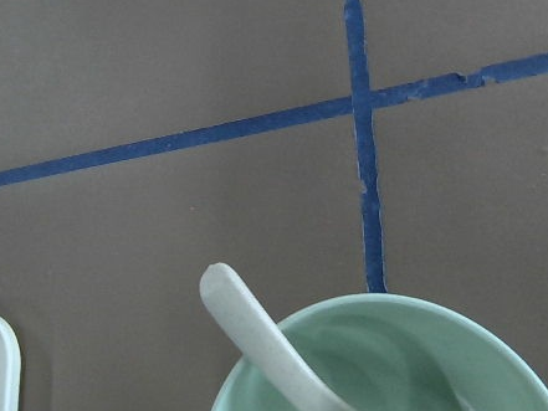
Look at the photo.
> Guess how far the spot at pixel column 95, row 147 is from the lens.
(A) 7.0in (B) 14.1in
B
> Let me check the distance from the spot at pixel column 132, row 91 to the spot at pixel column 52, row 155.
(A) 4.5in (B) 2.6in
B
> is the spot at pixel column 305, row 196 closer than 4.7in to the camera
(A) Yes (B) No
B
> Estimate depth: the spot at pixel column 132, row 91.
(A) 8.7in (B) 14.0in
B
